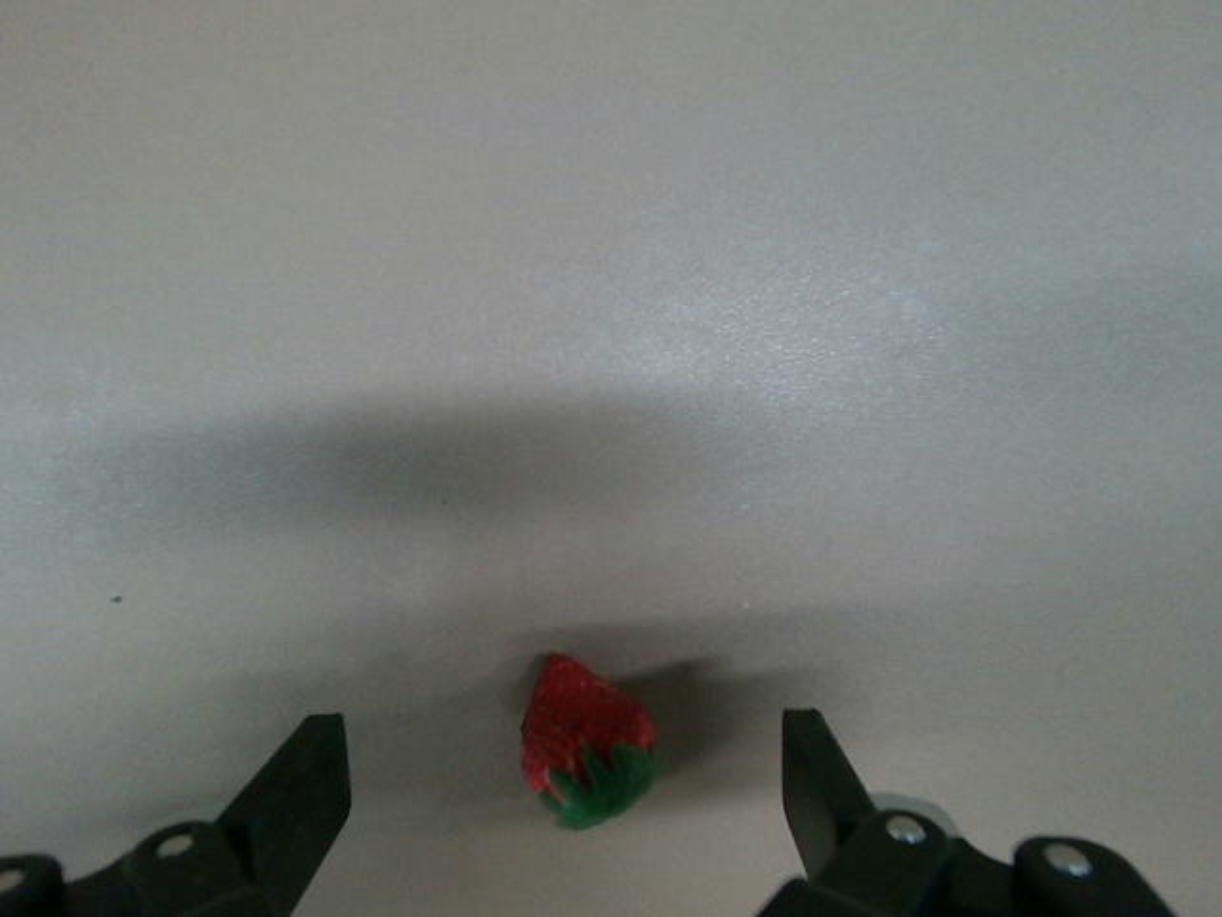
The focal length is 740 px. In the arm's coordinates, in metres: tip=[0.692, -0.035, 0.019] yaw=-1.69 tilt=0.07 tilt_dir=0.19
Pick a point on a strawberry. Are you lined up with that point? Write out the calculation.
Strawberry: at (583, 747)
Spot straight below the gripper: (569, 720)
Offset right in the picture ~ 0.003 m
Offset up in the picture ~ -0.006 m
Picture right, in the arm's axes = (cos(yaw), sin(yaw)) = (cos(-1.69), sin(-1.69)) = (-0.119, -0.993)
Picture up, in the arm's axes = (-sin(yaw), cos(yaw)) = (0.993, -0.119)
Move = offset right * picture right + offset up * picture up = 0.003 * (-0.119, -0.993) + (-0.006) * (0.993, -0.119) = (-0.006, -0.002) m
New position = tip + move = (0.692, -0.035) + (-0.006, -0.002) = (0.686, -0.037) m
Length of the move = sqrt((-0.006)**2 + (-0.002)**2) = 0.006 m
Lined up (within 0.02 m)? 0.006 < 0.02, so yes
